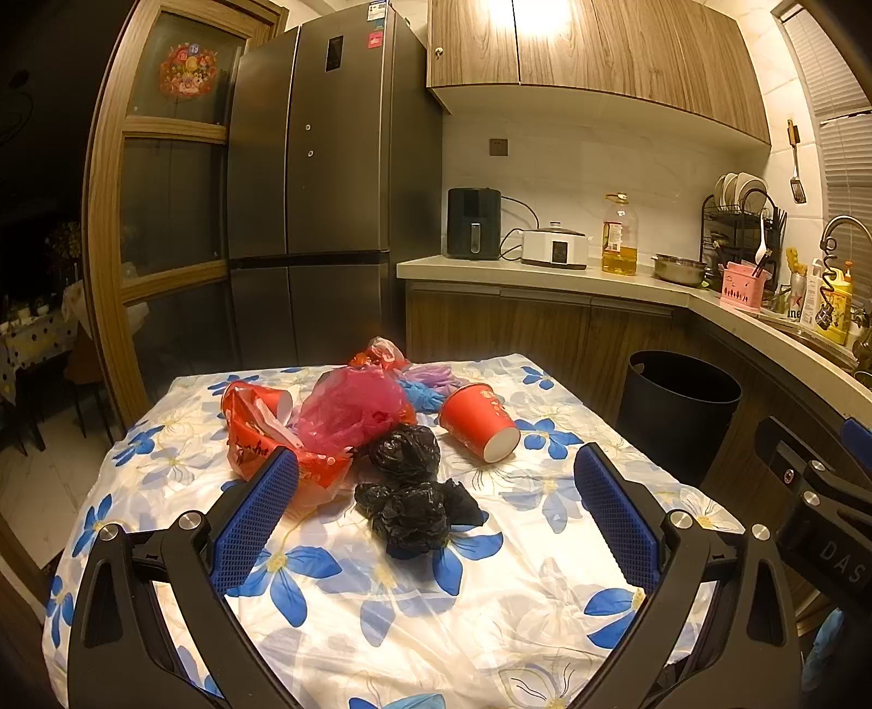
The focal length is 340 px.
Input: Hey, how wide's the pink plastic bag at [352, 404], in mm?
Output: 78 millimeters
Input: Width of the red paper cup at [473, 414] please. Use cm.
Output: 6.5 centimeters
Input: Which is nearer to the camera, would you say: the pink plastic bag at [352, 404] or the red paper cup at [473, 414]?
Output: The pink plastic bag
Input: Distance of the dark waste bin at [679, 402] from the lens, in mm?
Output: 380 millimeters
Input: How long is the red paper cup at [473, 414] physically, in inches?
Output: 3.8 inches
